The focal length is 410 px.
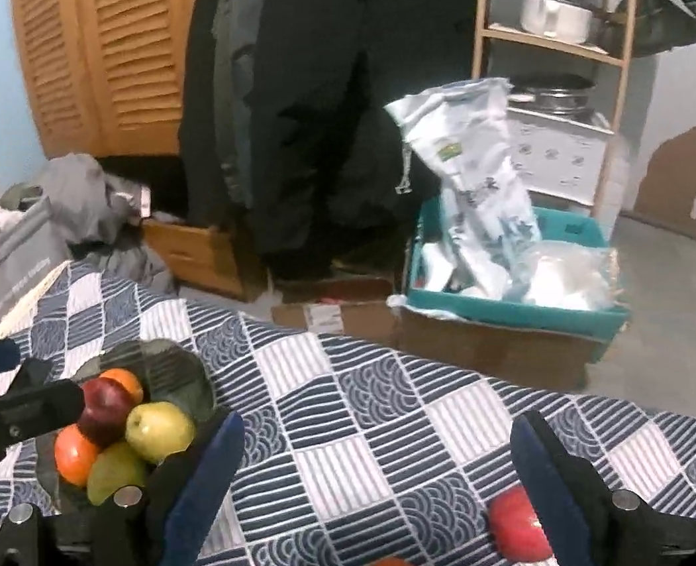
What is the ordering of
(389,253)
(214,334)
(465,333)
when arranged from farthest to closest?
(389,253), (465,333), (214,334)

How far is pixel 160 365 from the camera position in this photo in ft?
1.54

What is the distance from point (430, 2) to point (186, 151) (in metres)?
0.53

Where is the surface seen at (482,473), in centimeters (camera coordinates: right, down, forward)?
(13.1, 18.7, 35.7)

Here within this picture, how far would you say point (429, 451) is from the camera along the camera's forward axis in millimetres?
379

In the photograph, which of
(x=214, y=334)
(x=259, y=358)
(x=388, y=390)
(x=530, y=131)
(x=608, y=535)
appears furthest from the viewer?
(x=530, y=131)

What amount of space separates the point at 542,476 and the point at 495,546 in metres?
0.31

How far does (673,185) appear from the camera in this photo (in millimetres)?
1248

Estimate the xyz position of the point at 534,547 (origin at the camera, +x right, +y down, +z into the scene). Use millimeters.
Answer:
(146, 211, 251)

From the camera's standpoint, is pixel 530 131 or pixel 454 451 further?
pixel 530 131

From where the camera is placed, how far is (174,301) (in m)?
0.54

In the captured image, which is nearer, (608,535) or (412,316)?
(608,535)

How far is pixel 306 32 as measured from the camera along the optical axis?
530 mm

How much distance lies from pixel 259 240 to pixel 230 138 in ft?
0.63

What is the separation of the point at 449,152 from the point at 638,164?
4.163ft

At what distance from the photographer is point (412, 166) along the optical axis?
1.969ft

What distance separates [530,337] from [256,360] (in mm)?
401

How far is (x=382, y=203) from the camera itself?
0.70 metres

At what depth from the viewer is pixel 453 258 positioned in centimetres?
66.0

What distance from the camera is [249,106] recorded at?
1.989 ft

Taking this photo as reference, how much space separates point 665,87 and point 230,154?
4.919 ft

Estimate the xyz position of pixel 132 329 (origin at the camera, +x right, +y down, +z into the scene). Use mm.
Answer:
(-306, 60, 520)

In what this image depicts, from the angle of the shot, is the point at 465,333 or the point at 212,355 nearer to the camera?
the point at 212,355
